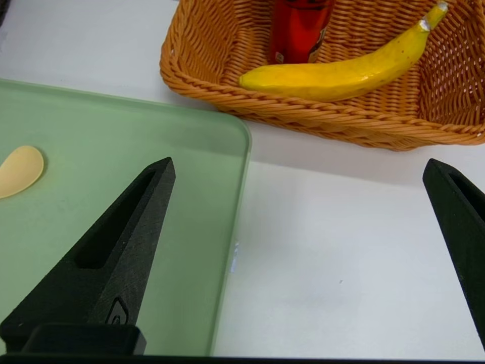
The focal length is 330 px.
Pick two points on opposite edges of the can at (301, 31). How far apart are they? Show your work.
True size ≈ 5.4 cm
Edges: (271, 31), (325, 31)
Apparent size = 325 − 271 = 54 px
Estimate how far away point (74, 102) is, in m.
0.35
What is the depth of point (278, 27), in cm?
31.9
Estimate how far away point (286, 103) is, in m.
0.27
